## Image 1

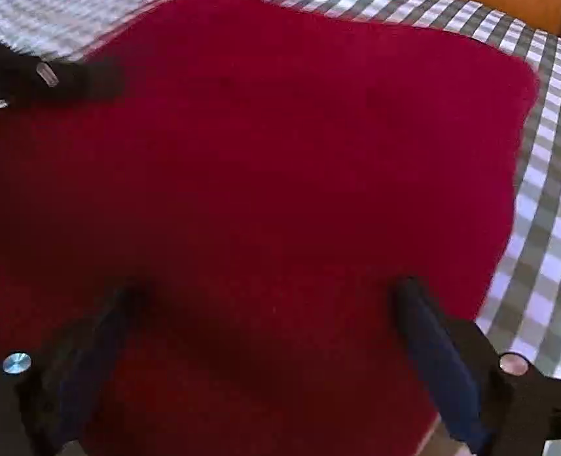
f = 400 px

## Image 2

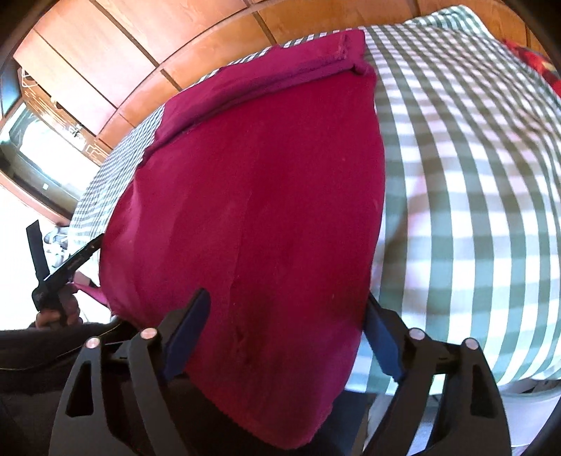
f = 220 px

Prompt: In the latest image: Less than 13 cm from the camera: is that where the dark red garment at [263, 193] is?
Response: No

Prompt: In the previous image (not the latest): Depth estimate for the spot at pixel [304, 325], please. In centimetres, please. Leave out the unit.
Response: 12.6

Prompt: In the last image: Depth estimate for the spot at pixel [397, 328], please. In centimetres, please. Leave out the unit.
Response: 7.5

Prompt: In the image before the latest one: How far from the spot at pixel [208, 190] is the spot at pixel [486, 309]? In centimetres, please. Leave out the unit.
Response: 14.3

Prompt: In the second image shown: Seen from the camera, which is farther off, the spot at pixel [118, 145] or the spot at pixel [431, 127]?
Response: spot at pixel [118, 145]

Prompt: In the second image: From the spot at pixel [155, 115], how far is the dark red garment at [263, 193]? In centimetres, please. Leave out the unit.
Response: 72.2

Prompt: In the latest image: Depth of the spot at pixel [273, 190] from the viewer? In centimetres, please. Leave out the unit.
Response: 17.5

